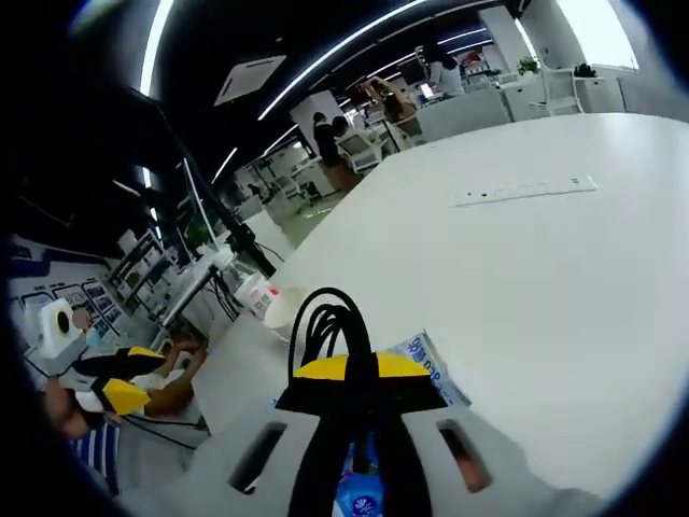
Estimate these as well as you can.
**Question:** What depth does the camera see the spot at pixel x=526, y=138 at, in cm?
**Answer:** 47.0 cm

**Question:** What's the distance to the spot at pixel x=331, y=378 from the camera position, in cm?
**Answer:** 8.2 cm

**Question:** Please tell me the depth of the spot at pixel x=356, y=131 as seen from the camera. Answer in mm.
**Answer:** 2518 mm

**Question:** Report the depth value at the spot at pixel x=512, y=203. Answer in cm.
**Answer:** 31.1 cm

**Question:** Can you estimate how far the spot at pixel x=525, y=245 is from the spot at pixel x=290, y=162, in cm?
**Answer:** 529.2 cm

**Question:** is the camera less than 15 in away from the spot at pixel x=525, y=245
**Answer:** yes

